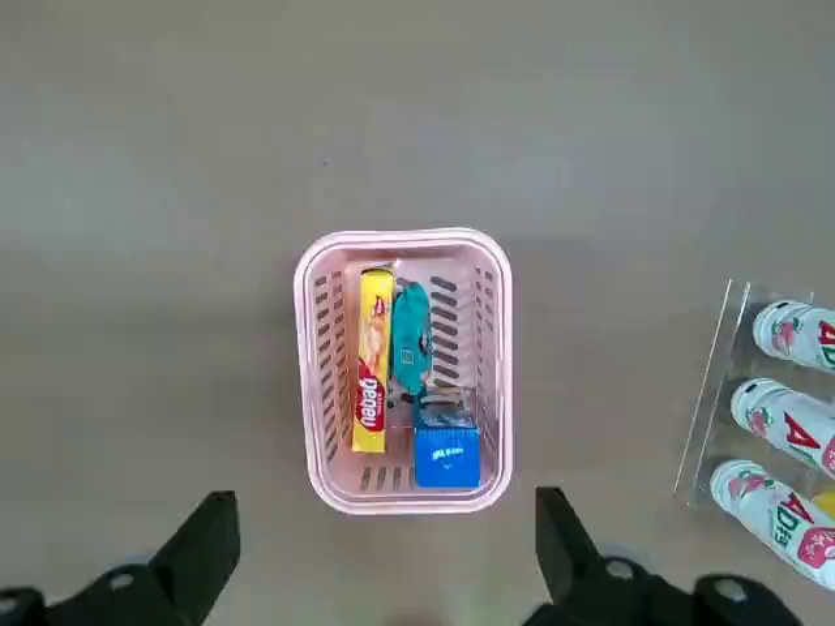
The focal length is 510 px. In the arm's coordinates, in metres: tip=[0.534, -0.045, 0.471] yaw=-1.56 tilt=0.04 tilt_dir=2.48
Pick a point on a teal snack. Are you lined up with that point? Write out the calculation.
Teal snack: pixel (410, 316)
Going straight down, the gripper lands at: (423, 308)
Offset right in the picture ≈ -0.014 m
Offset up in the picture ≈ -0.009 m
Picture right, in the arm's axes = (cos(yaw), sin(yaw)) = (cos(-1.56), sin(-1.56)) = (0.011, -1.000)
Picture up, in the arm's axes = (-sin(yaw), cos(yaw)) = (1.000, 0.011)
Move = offset right × picture right + offset up × picture up = -0.014 × (0.011, -1.000) + (-0.009) × (1.000, 0.011) = (-0.009, 0.014) m
Target = tip + move = (0.534, -0.045) + (-0.009, 0.014) = (0.525, -0.031) m
Distance to move = √((-0.009)² + 0.014²) = 0.017 m
Lined up (within 0.02 m)? 0.017 < 0.02, so yes
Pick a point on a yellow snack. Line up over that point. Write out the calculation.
Yellow snack: pixel (375, 281)
Going straight down, the gripper lands at: (423, 308)
Offset right in the picture ≈ -0.048 m
Offset up in the picture ≈ 0.035 m
Picture right, in the arm's axes = (cos(yaw), sin(yaw)) = (cos(-1.56), sin(-1.56)) = (0.011, -1.000)
Picture up, in the arm's axes = (-sin(yaw), cos(yaw)) = (1.000, 0.011)
Move = offset right × picture right + offset up × picture up = -0.048 × (0.011, -1.000) + 0.035 × (1.000, 0.011) = (0.034, 0.048) m
Target = tip + move = (0.534, -0.045) + (0.034, 0.048) = (0.568, 0.003) m
Distance to move = √(0.034² + 0.048²) = 0.059 m
Already lined up (within 0.02 m)? 0.059 ≥ 0.02, so no
